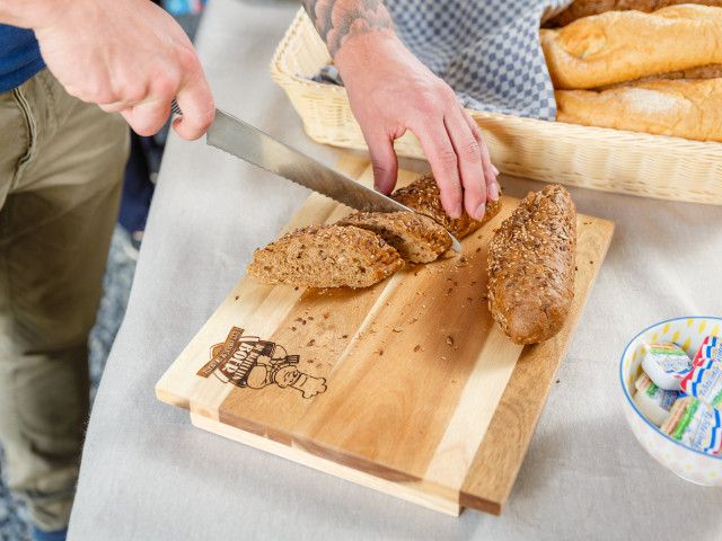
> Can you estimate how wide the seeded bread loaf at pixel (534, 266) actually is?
0.062 metres.
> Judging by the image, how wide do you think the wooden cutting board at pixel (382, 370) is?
0.276 metres.
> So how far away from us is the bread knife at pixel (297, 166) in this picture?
0.828 metres.
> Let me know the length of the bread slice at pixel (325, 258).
0.113 metres.
